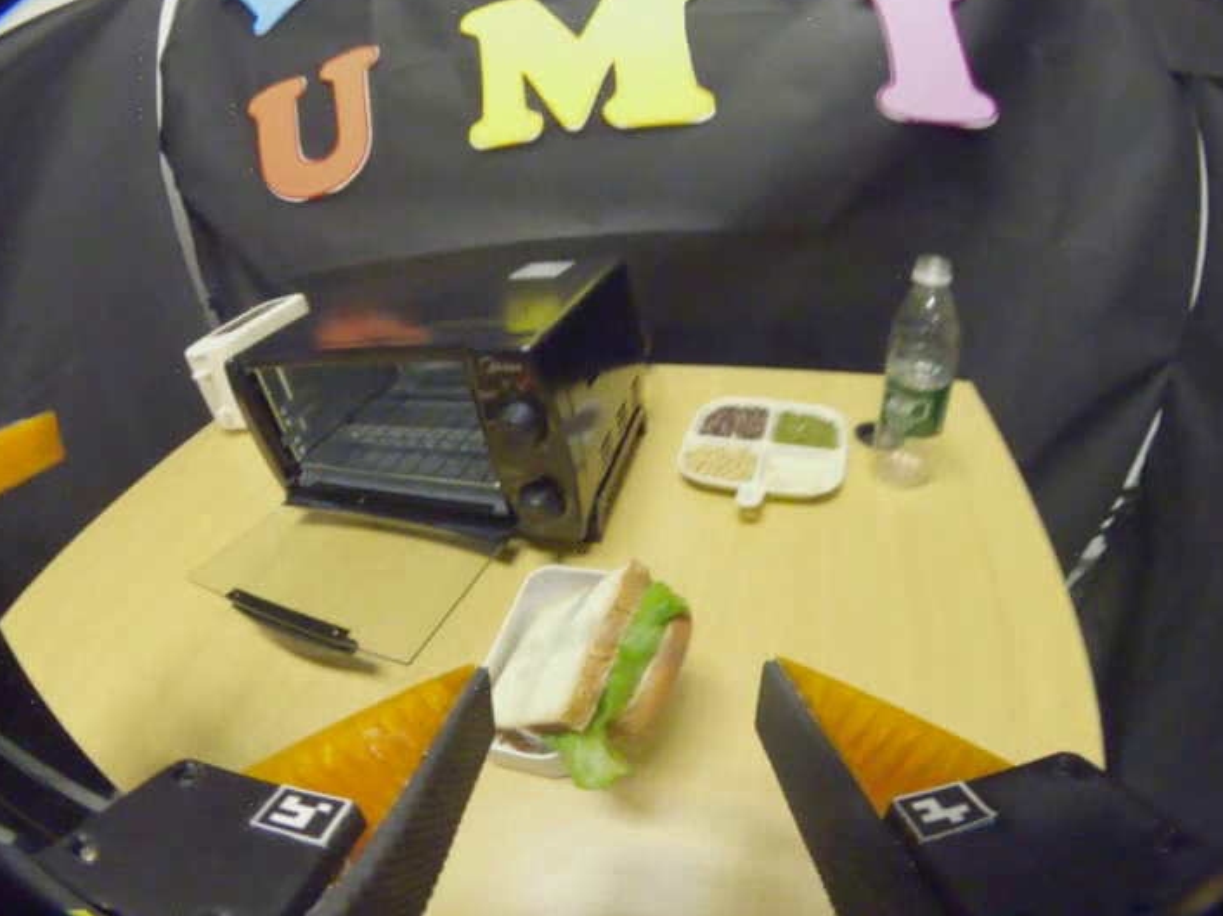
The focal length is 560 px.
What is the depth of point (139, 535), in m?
0.558
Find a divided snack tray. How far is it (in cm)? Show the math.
Position in the image: (733, 456)
Opposite edges: (680, 445), (846, 462)
Size in pixels = √((846 - 680)² + (462 - 445)²) = 167 px
Real size ≈ 16.8 cm
Distance = focal length × real size / size in pixels = 560 × 16.8 / 167 = 56.3 cm
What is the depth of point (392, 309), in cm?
48.0
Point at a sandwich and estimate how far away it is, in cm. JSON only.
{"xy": [588, 681], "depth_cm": 21.2}
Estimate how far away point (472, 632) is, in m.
0.390
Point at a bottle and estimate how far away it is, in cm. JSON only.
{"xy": [925, 326], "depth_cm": 40.7}
